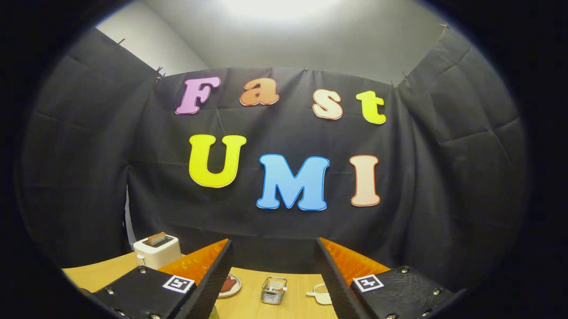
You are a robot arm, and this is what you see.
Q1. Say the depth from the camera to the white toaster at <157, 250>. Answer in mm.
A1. 415

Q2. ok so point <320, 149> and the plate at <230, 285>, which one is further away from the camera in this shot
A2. point <320, 149>

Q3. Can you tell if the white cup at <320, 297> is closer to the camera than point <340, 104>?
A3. Yes

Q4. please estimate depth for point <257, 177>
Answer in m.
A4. 0.814

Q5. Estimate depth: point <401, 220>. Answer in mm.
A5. 689

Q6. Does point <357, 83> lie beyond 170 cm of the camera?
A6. No

